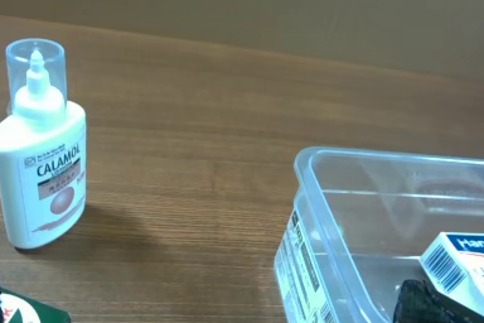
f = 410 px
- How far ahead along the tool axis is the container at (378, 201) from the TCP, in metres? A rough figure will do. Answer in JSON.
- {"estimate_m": 0.18}
